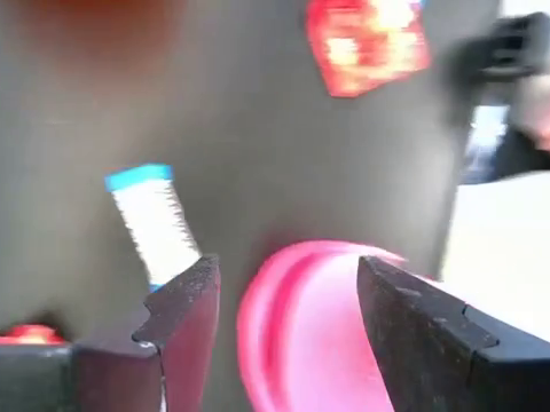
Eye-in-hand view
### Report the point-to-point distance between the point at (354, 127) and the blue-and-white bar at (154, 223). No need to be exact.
7in.

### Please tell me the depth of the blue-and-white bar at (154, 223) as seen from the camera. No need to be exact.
10in.

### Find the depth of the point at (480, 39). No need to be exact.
14in.

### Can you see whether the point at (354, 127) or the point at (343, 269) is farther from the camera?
The point at (354, 127).

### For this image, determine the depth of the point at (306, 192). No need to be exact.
12in.

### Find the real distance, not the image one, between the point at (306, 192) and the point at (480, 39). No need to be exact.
9in.

